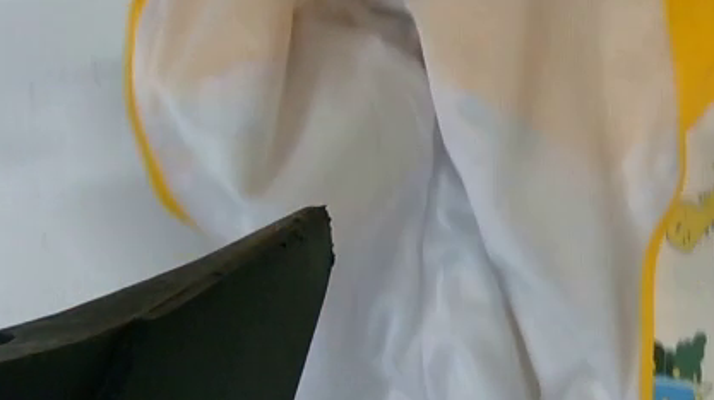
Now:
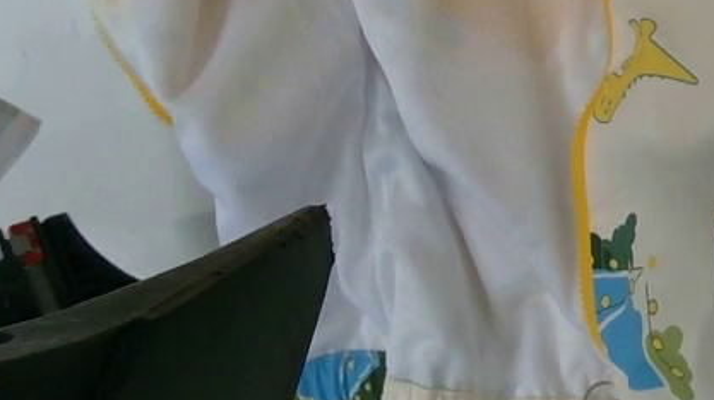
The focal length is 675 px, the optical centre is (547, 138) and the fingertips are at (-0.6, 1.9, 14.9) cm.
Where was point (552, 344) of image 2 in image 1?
out of view
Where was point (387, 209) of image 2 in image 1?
[442, 298]
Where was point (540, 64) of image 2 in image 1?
[608, 175]
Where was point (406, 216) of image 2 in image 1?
[471, 315]
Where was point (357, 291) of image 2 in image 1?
[400, 372]
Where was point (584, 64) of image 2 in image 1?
[652, 181]
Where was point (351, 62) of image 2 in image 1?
[421, 159]
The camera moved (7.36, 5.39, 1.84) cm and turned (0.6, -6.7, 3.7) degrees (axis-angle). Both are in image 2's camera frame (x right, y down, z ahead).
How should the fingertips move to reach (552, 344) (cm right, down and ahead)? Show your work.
Match in image 1: out of view, so can't triangulate
Estimated depth ≈ 31.8 cm
Right of the camera = (x - centre x) × depth / focal length = (552 - 547) × 31.8 / 675 = 0.2 cm
Down from the camera = (y - centre y) × depth / focal length = (344 - 138) × 31.8 / 675 = 9.7 cm
From the fingertips = (right, down, depth) - fingertips = (0.2, 9.7, 31.8) - (-0.6, 1.9, 14.9) = (0.8, 7.8, 16.9) cm
Is that point where the fingertips would close? no
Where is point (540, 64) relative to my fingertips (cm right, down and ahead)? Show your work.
Match in image 1: (608, 175)
Lens distortion: small
With the camera's turn undone = (608, 175) rotated by (-0.6, 6.7, -3.7) degrees = (691, 176)
Shift in x = 691 - 540 = 151 px
Pixels from centre = 691 - 547 = 144 px
Depth = (focal length × move right - pixels from centre × move ahead) / shift = (675 × 7.36 - 144 × 1.84) / 151 = (4968 - 264.96) / 151 = 4703.04 / 151 = 31.1 cm
Right of the camera = (x - centre x) × depth / focal length = (540 - 547) × 31.1 / 675 = -0.3 cm
Down from the camera = (y - centre y) × depth / focal length = (64 - 138) × 31.1 / 675 = -3.4 cm
From the fingertips = (right, down, depth) - fingertips = (-0.3, -3.4, 31.1) - (-0.6, 1.9, 14.9) = (0.3, -5.3, 16.2) cm
Is that point where the fingertips would close? no
